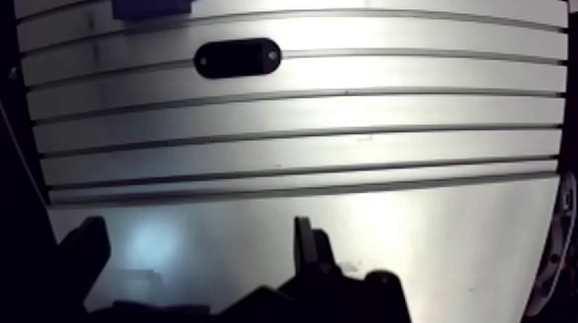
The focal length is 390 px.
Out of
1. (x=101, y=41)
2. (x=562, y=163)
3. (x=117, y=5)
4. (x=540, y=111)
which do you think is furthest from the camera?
(x=562, y=163)

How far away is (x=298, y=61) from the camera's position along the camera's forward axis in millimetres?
459

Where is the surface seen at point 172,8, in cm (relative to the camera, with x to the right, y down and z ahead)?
(-11.9, -16.0, 36.7)

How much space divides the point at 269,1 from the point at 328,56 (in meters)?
0.098

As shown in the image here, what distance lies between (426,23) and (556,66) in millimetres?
229

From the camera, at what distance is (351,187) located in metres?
0.511

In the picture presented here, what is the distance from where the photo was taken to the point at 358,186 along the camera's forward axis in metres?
0.512

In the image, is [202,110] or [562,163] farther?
[562,163]

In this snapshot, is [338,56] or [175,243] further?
[175,243]

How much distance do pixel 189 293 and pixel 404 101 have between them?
41.1 cm

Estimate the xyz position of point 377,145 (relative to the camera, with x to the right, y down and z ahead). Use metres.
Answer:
(0.115, -0.021, 0.496)

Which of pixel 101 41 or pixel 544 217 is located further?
pixel 544 217

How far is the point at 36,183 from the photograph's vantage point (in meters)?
0.474

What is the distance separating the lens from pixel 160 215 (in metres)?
0.503

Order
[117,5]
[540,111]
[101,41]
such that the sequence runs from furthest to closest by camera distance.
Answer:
[540,111] > [101,41] > [117,5]

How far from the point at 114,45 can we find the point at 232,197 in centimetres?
25.2

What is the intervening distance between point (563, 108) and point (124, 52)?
2.086ft

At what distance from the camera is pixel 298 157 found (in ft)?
1.631

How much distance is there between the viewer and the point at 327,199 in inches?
19.87

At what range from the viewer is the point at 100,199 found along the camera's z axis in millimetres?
506

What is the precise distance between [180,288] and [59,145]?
27.6cm

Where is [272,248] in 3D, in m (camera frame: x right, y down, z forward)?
(-0.023, 0.121, 0.527)

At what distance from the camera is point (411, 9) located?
0.442m
